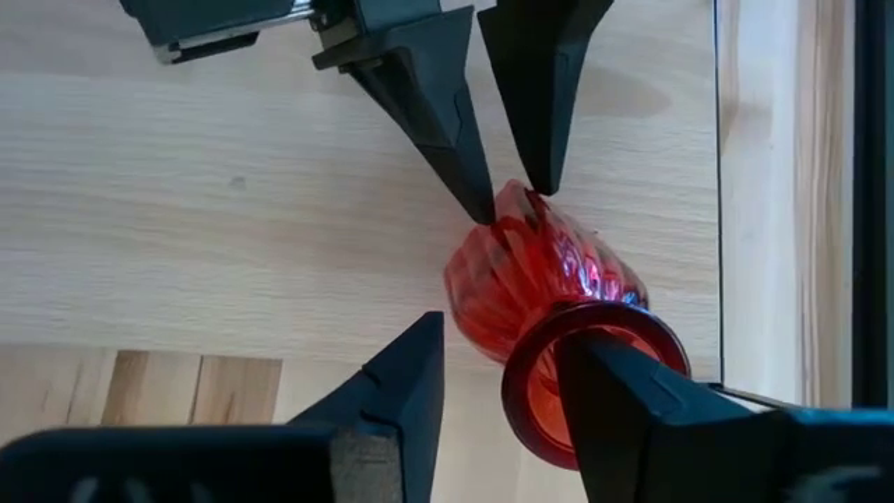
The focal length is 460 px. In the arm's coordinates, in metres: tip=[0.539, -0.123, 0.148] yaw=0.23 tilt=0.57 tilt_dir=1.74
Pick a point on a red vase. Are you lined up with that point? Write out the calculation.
Red vase: pixel (541, 285)
Spot straight below the gripper: (486, 334)
Error right in the picture ≈ 0.014 m
Error up in the picture ≈ 0.013 m
Picture right, in the arm's axes = (cos(yaw), sin(yaw)) = (cos(0.23), sin(0.23)) = (0.974, 0.228)
Picture up, in the arm's axes = (-sin(yaw), cos(yaw)) = (-0.228, 0.974)
Move = error right · picture right + error up · picture up = 0.014 · (0.974, 0.228) + 0.013 · (-0.228, 0.974) = (0.011, 0.016) m
New position = tip + move = (0.539, -0.123) + (0.011, 0.016) = (0.550, -0.107) m
Distance to move = √(0.011² + 0.016²) = 0.019 m
Lined up (within 0.02 m)? 0.019 < 0.02, so yes
